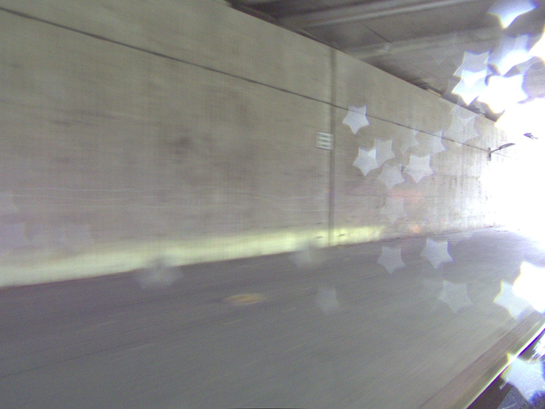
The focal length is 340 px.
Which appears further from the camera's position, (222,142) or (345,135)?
(345,135)

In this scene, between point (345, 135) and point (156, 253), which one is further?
point (345, 135)

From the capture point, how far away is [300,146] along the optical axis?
27.3ft

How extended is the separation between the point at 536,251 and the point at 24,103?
39.3 ft

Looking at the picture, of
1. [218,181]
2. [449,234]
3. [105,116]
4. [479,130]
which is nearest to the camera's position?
[105,116]

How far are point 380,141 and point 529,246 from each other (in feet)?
17.4

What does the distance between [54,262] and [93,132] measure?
1.97m

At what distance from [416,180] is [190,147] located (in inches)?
358

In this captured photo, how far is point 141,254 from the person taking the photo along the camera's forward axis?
584 centimetres

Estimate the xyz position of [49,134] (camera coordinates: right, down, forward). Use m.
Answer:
(-3.27, -0.98, 4.90)

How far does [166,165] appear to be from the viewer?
6079 mm

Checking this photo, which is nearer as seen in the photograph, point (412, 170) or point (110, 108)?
point (110, 108)

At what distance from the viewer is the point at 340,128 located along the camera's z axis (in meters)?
9.35

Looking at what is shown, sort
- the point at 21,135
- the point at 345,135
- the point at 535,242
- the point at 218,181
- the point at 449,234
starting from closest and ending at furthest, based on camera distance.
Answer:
the point at 21,135, the point at 218,181, the point at 345,135, the point at 535,242, the point at 449,234

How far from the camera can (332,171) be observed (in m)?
9.21

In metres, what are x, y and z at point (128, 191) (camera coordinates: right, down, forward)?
(-2.43, -0.22, 5.68)

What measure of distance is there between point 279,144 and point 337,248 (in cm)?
302

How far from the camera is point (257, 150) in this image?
746cm

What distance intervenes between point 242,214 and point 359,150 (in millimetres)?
4555

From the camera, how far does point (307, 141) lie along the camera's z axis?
855 cm

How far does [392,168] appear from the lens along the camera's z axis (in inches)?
442

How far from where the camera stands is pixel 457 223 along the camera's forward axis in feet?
48.9

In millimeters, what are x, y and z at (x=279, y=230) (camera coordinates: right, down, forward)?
(170, 581, 8000)
